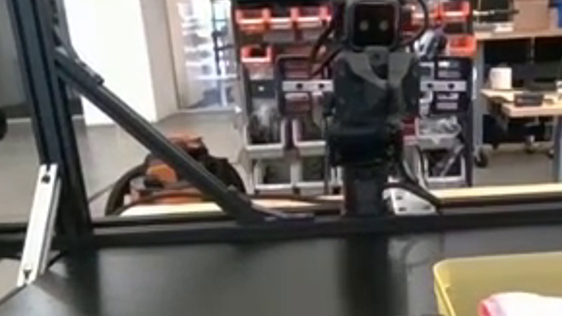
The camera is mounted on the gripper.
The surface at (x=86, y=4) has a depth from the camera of 14.8 feet.
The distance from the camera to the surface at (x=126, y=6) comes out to 14.7 feet.
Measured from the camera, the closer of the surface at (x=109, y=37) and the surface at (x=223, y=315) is the surface at (x=223, y=315).
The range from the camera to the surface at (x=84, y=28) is 14.9 feet.
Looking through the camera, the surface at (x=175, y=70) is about 15.3 feet away.
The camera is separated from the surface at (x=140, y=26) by 14.7 feet.
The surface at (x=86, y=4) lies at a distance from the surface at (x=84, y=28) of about 0.5 feet.
